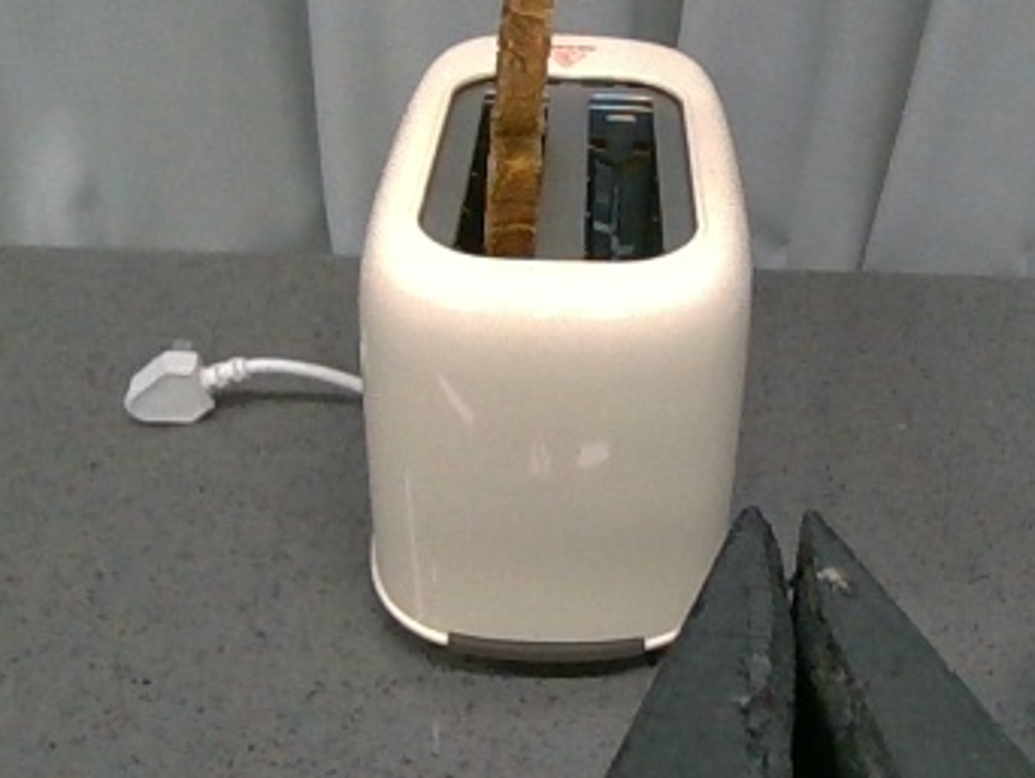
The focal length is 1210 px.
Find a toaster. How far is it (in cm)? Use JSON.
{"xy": [549, 392], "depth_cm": 36.9}
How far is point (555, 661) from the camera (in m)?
0.448
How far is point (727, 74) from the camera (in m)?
0.630
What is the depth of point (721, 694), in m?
0.076
